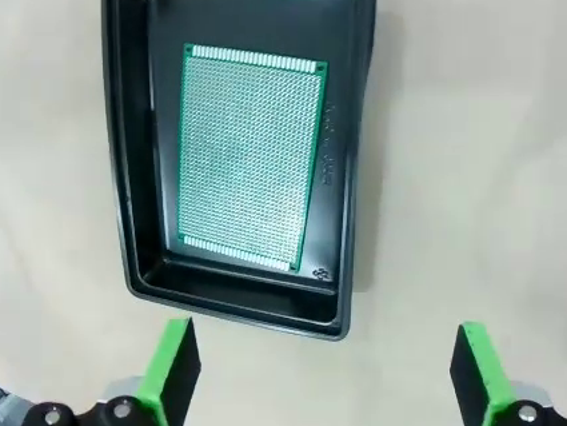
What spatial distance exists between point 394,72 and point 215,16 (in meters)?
0.097

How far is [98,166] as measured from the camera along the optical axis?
0.294 metres

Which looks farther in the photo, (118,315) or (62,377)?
(62,377)

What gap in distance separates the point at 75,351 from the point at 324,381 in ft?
0.723

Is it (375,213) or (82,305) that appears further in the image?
(82,305)

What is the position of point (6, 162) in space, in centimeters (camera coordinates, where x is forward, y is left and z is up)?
(32.1, 21.3, 3.7)

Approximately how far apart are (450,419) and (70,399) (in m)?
0.346

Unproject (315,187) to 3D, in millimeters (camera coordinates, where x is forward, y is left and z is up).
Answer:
(252, -17, 13)

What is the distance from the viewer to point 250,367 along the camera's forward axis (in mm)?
317

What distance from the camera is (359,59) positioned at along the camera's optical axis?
190mm

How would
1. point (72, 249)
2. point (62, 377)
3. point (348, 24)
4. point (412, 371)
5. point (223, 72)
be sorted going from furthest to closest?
point (62, 377)
point (72, 249)
point (412, 371)
point (223, 72)
point (348, 24)

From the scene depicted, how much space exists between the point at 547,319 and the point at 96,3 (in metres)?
0.324

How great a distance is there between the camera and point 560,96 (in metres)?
0.197

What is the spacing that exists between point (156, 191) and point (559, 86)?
23.0 centimetres

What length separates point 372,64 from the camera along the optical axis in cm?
22.1

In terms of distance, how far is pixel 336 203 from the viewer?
0.251 metres

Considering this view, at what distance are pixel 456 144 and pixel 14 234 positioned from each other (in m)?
0.334

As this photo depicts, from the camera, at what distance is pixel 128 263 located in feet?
0.909

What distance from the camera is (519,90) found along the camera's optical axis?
0.203 metres

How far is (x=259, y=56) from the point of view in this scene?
234 millimetres

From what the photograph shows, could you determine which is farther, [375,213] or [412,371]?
[412,371]

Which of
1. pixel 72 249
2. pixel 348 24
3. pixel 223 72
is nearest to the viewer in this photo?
pixel 348 24

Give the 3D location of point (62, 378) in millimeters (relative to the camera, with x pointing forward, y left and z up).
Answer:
(400, 211, -156)
